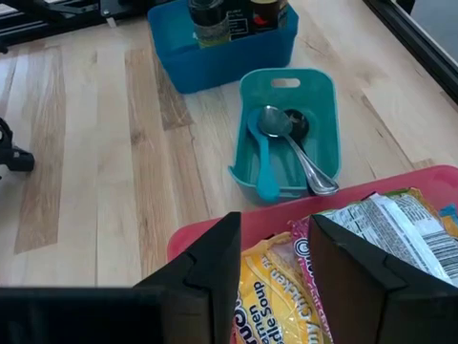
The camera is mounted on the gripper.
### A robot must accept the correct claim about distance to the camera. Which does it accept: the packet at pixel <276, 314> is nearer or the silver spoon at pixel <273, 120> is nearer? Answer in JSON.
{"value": "the packet is nearer"}

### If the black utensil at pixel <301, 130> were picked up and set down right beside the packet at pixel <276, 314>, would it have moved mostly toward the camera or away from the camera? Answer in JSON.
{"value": "toward the camera"}

